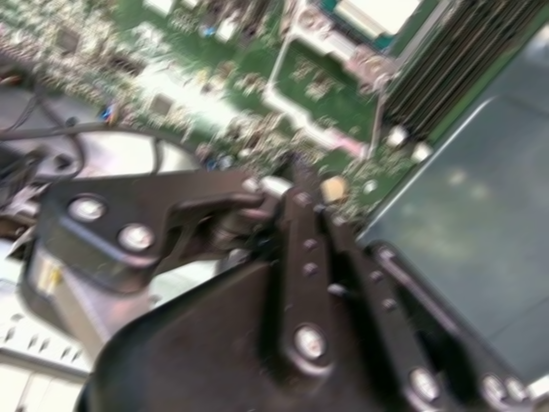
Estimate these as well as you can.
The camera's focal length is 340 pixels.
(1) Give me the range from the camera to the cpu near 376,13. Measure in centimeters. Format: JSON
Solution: {"value_cm": 17.7}
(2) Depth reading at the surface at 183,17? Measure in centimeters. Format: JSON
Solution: {"value_cm": 18.3}
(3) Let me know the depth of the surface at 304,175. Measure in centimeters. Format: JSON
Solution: {"value_cm": 15.6}
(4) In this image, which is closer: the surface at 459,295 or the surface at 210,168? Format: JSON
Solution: {"value": "surface at 459,295"}
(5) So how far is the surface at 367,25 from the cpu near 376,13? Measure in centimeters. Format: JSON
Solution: {"value_cm": 0.8}
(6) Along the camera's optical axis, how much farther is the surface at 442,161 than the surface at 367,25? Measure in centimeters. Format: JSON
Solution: {"value_cm": 3.3}
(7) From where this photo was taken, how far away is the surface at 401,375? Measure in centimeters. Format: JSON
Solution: {"value_cm": 6.7}
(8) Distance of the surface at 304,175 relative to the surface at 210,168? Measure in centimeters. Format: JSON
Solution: {"value_cm": 7.3}
